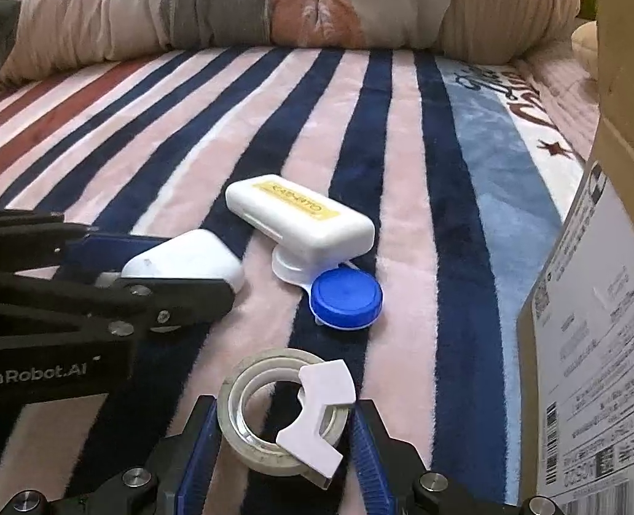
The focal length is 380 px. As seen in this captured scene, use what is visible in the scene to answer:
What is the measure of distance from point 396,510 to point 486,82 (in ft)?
1.683

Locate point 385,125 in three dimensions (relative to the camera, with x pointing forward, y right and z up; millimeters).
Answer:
(298, 58, 110)

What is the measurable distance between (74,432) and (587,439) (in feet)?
0.584

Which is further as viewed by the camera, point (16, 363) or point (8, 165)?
point (8, 165)

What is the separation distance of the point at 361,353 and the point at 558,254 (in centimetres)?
8.9

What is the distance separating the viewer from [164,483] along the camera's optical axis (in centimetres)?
6.7

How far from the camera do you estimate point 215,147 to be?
0.264 metres

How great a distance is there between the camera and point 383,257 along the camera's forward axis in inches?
7.40

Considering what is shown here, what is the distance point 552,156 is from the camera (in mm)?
285

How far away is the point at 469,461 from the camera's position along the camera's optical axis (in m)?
0.118

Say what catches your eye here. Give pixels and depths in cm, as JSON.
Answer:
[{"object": "yellow label", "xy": [295, 198], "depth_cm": 18.2}]

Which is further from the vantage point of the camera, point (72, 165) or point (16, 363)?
point (72, 165)

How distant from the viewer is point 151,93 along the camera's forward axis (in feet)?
1.225

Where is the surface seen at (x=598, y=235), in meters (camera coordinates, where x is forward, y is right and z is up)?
(0.090, 0.084, 0.010)

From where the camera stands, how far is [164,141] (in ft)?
0.905

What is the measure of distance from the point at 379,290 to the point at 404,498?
0.095 metres

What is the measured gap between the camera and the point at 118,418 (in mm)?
122
